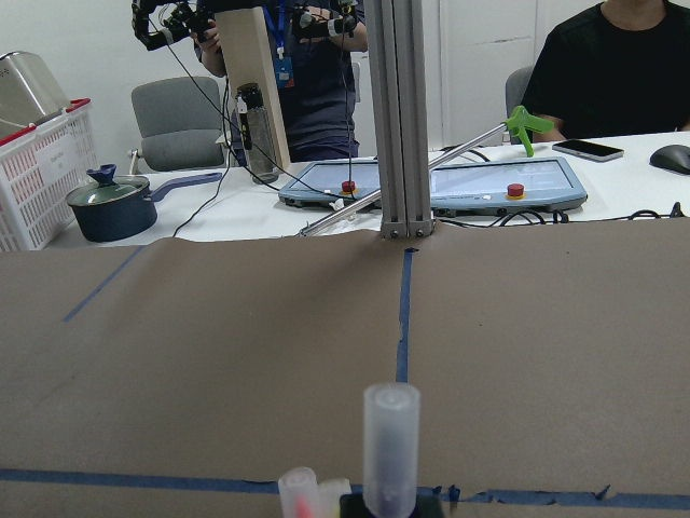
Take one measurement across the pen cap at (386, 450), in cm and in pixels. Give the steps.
True span: about 1.4 cm
Endpoints: (365, 450), (417, 450)
Span in the image = 417 - 365 = 52 px
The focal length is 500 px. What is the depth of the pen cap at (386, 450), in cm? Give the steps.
Depth = focal length * true span / span in the image = 500 * 1.4 / 52 = 13.5 cm
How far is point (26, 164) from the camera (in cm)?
98.7
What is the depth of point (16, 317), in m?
0.606
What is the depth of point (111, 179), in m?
1.061
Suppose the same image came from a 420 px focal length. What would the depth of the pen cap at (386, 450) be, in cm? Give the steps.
Depth = focal length * true span / span in the image = 420 * 1.4 / 52 = 11.3 cm
